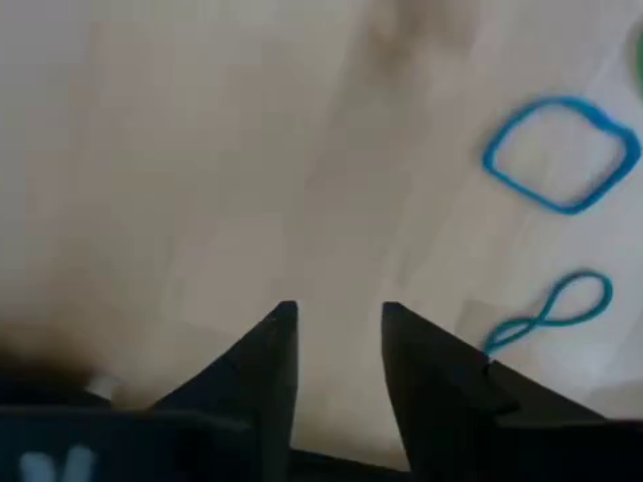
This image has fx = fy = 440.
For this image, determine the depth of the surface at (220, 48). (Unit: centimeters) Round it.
16
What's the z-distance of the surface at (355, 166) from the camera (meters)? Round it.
0.19
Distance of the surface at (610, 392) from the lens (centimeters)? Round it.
25
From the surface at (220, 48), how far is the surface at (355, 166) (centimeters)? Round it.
7
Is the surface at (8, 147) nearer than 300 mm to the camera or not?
Yes
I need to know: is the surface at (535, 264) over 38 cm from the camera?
No
